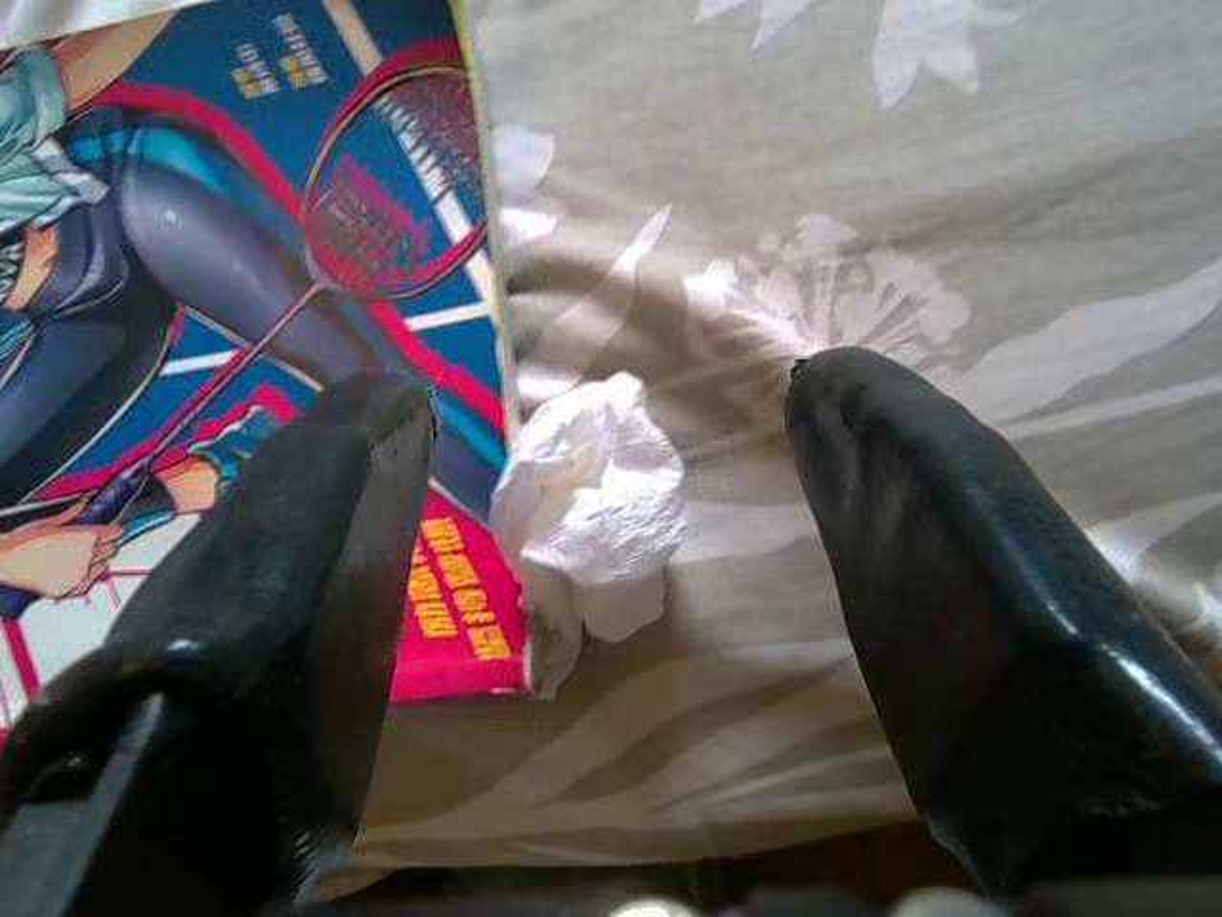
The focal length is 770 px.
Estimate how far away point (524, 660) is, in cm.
13.7
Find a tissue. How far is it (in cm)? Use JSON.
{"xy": [587, 501], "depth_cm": 12.7}
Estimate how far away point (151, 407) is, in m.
0.152
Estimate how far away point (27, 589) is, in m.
0.150
